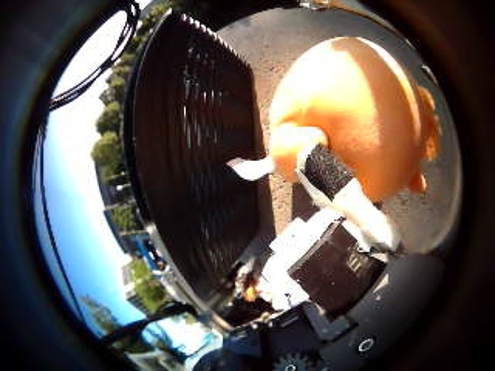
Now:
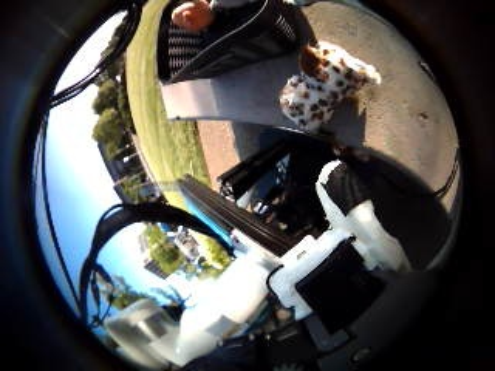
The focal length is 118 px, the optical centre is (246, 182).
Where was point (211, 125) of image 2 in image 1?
hidden
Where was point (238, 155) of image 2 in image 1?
hidden
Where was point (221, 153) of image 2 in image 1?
hidden
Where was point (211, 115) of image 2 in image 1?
hidden
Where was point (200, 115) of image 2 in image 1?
hidden
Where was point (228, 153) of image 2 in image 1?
hidden
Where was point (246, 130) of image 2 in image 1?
hidden
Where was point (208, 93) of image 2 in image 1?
hidden
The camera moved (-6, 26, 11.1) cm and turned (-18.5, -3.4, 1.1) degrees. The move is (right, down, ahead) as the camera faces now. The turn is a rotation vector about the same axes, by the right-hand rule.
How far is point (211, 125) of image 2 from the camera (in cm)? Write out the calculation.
Match in image 1: hidden, so can't triangulate
Depth ≈ 117.6 cm
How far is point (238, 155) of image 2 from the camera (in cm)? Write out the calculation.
Match in image 1: hidden, so can't triangulate
Depth ≈ 115.6 cm
